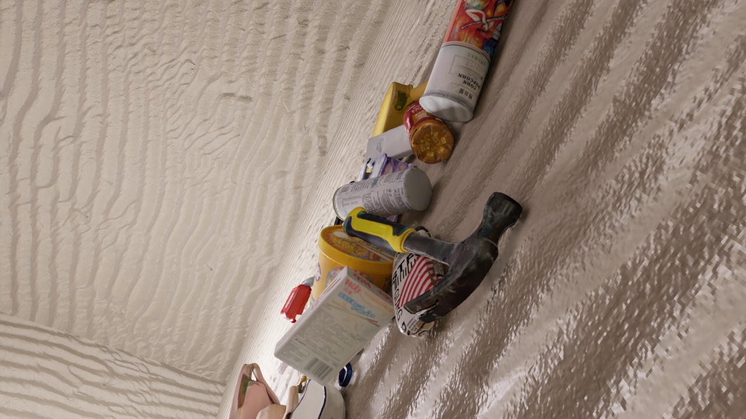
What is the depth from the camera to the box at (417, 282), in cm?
58.5
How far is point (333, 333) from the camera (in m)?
0.676
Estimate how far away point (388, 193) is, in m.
0.720
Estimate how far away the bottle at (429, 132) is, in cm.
77.9
